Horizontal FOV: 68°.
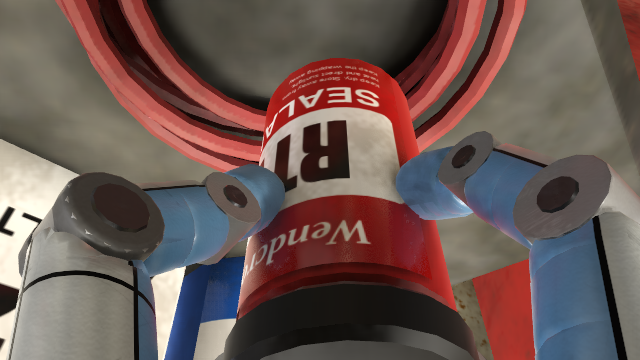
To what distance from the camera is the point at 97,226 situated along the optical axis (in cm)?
6.2

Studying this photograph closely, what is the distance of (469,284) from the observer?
1167mm

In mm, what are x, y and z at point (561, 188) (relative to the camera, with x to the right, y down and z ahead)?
(34, 1, 66)

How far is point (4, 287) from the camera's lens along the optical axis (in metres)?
0.246

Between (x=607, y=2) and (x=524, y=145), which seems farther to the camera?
(x=524, y=145)

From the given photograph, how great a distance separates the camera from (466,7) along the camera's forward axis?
0.644 feet

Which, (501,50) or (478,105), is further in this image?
(478,105)

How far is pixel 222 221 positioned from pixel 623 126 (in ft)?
0.950

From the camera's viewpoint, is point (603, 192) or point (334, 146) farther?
point (334, 146)

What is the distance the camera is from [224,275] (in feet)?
1.195

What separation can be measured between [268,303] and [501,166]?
0.049m

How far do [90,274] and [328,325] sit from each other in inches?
1.57

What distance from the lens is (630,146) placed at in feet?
0.986

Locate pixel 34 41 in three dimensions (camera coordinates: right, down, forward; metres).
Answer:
(-0.149, -0.072, 0.247)

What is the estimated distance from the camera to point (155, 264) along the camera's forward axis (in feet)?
0.242

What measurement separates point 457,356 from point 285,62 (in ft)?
0.658

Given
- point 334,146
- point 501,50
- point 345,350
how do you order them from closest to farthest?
point 345,350 < point 334,146 < point 501,50

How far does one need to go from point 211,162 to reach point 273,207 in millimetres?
169

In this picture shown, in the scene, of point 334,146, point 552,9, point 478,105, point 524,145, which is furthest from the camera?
point 524,145

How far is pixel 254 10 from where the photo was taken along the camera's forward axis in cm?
23.6

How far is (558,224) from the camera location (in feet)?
0.206

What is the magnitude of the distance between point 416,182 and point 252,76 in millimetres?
179

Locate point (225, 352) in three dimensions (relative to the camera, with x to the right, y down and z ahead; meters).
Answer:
(-0.019, 0.035, 0.096)
